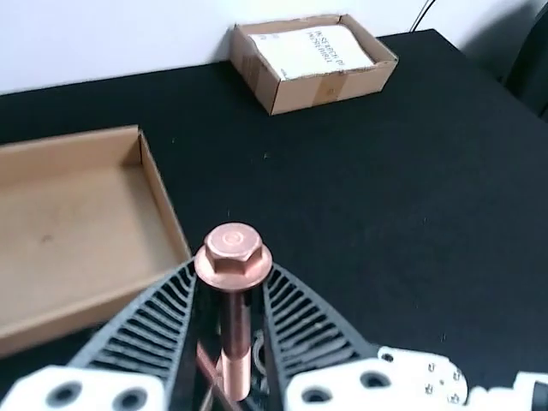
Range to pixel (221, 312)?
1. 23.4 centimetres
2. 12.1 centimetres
2
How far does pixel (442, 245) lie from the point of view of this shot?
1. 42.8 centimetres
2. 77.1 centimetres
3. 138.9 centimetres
1
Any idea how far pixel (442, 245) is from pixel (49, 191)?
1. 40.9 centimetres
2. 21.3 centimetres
1
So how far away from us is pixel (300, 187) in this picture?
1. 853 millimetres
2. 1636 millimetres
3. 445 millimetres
3
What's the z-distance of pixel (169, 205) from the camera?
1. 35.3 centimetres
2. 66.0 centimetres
1
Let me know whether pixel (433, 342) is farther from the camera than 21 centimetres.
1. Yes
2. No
1
